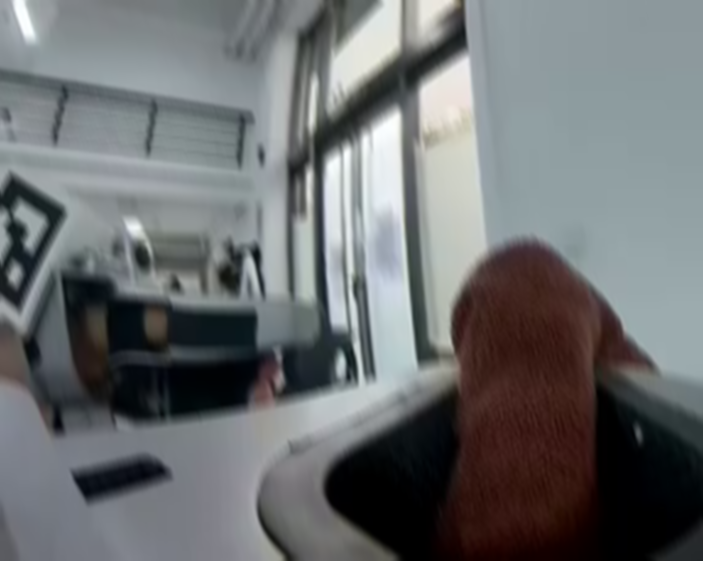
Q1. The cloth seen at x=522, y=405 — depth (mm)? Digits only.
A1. 77

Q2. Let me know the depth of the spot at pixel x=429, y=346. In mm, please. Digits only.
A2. 2145

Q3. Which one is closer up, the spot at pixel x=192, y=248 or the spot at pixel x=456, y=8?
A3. spot at pixel x=456, y=8

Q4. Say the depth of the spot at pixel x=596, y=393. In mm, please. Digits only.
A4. 80

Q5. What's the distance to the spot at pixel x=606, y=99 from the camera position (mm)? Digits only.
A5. 786

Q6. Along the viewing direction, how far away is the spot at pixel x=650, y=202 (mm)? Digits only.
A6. 719

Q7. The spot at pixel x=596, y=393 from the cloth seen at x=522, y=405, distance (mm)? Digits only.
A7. 22

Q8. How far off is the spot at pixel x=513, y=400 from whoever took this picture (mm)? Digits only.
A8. 79

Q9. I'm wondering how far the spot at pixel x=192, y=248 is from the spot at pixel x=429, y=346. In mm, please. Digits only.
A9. 3581

